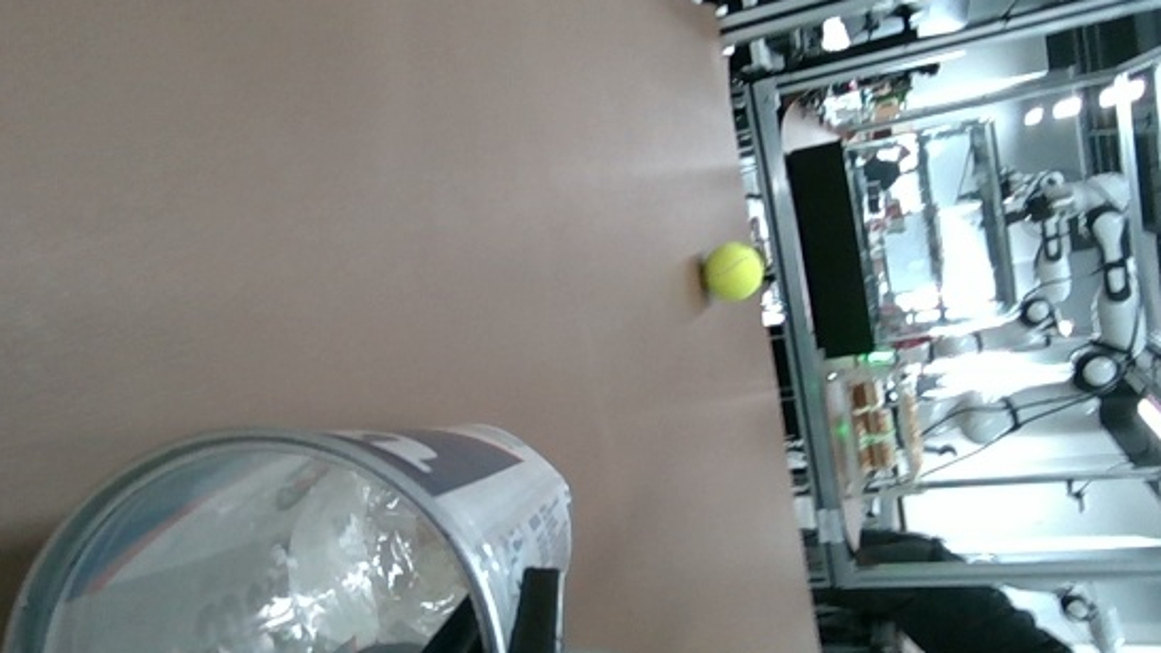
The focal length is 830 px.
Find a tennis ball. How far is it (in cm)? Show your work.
Position in the image: (733, 268)
Opposite edges: (703, 271), (763, 271)
Apparent size = 763 - 703 = 60 px
Physical size ≈ 6.8 cm
Depth = focal length × physical size / apparent size = 830 × 6.8 / 60 = 94.1 cm
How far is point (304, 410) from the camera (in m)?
0.318
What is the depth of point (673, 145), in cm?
93.0
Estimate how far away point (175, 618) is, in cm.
17.1
